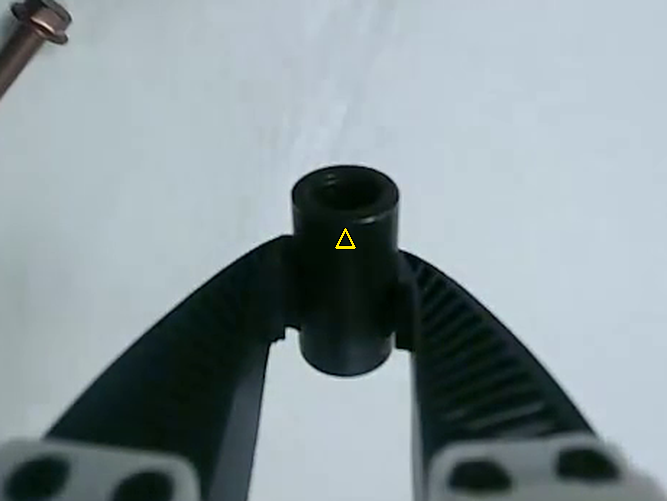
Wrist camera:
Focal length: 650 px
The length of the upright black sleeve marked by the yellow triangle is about 4 cm.
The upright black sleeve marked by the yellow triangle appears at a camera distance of 11 cm.
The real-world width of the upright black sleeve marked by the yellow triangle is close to 2 cm.
